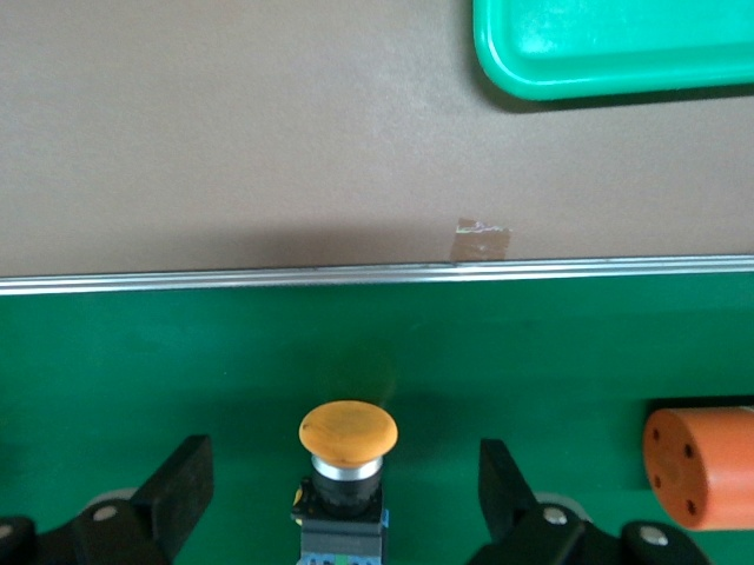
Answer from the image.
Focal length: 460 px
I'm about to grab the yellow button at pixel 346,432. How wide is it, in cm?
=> approximately 3.9 cm
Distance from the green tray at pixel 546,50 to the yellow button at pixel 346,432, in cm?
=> approximately 20.0 cm
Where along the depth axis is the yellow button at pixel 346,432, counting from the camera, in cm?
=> approximately 17.9 cm
